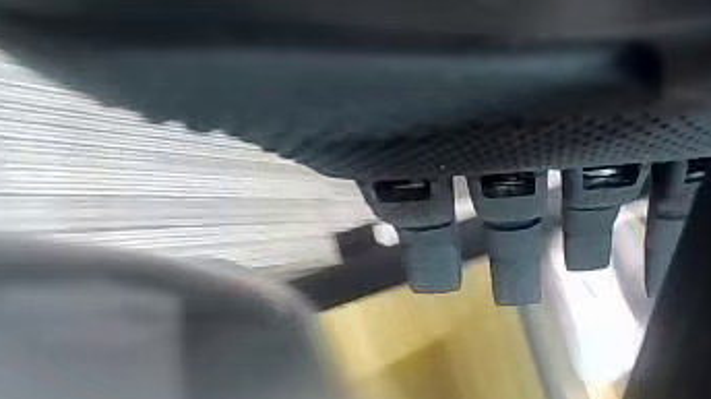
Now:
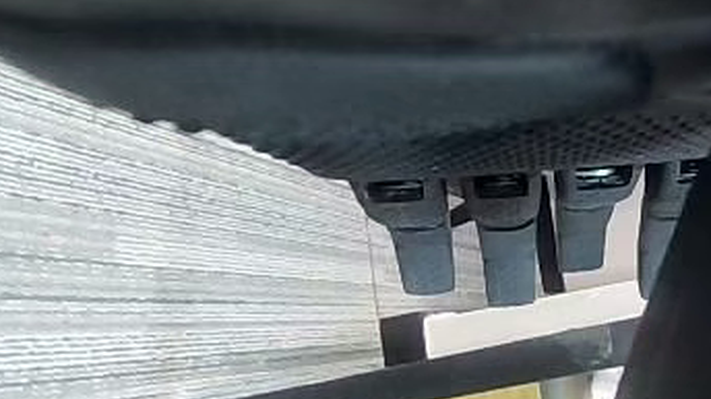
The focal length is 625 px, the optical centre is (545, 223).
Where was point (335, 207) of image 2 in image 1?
hidden
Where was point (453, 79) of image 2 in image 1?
on the gripper
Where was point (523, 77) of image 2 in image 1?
on the gripper
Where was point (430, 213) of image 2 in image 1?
on the gripper
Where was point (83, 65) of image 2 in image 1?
on the gripper
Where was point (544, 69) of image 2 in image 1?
on the gripper
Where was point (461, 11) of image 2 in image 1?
on the gripper
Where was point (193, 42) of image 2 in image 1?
on the gripper
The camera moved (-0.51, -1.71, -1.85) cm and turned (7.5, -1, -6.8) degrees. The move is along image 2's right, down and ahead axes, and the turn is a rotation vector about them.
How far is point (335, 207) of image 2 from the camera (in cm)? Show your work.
Same point in image 1: hidden, so can't triangulate
Depth ≈ 123.5 cm
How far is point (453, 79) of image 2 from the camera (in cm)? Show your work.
Same point in image 1: it moves with the camera, so can't triangulate
Depth ≈ 6.7 cm
